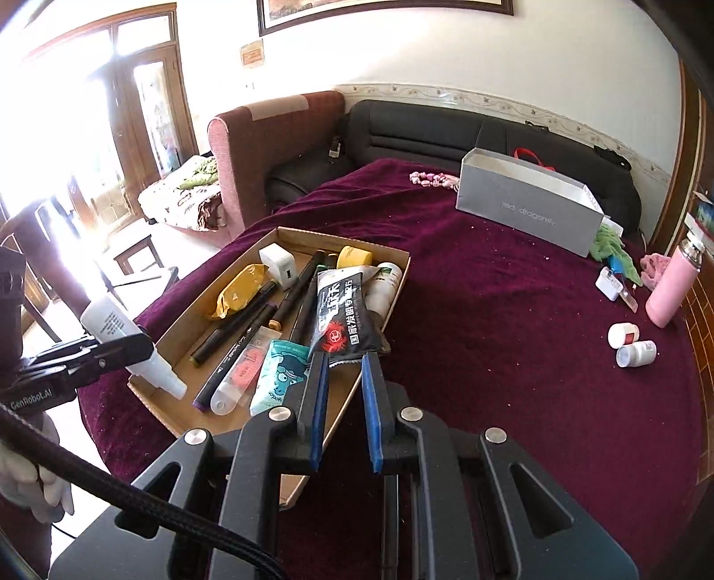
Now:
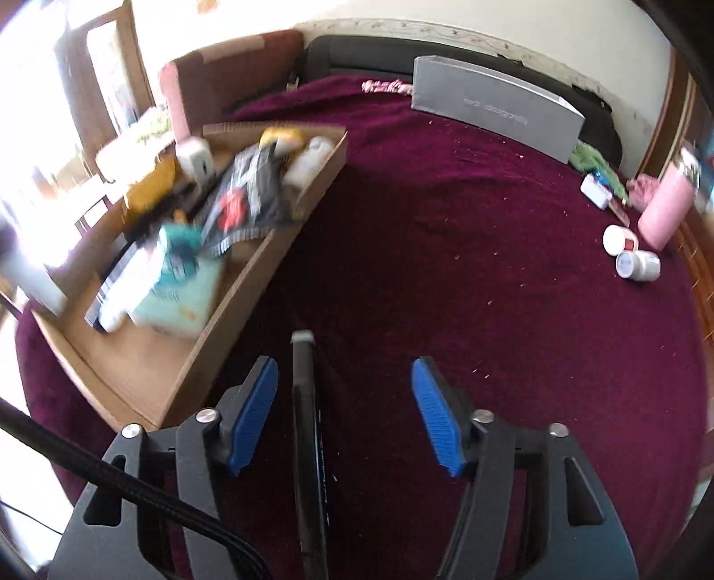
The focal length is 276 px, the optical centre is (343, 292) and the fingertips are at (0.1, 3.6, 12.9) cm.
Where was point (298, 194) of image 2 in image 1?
[382, 325]
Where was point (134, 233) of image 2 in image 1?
[228, 326]
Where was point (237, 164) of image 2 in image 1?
[324, 283]
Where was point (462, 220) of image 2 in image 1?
[495, 335]
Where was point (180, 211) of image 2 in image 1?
[276, 320]
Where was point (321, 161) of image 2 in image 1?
[394, 288]
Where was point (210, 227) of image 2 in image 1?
[314, 346]
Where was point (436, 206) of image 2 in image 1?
[476, 322]
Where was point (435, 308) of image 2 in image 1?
[471, 409]
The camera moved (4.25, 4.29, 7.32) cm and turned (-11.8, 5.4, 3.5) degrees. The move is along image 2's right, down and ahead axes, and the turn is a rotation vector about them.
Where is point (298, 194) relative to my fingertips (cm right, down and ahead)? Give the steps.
Match in image 1: (382, 325)
Lens distortion: too large to triangulate
Estimated depth ≈ 19.1 cm
Right of the camera ≈ -3.3 cm
Down from the camera ≈ -7.2 cm
From the fingertips = (right, down, depth) - fingertips = (-3.3, -7.2, 19.1) - (0.1, 3.6, 12.9) = (-3.4, -10.8, 6.2) cm
If I closed now, would that point be between the fingertips? no
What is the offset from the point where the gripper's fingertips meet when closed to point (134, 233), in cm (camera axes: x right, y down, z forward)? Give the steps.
Match in image 1: (228, 326)
Lens distortion: too large to triangulate
Estimated depth ≈ 19.5 cm
Right of the camera ≈ -19.3 cm
Down from the camera ≈ -5.5 cm
From the fingertips = (right, down, depth) - fingertips = (-19.3, -5.5, 19.5) - (0.1, 3.6, 12.9) = (-19.4, -9.1, 6.6) cm
If I closed now, would that point be between the fingertips? no
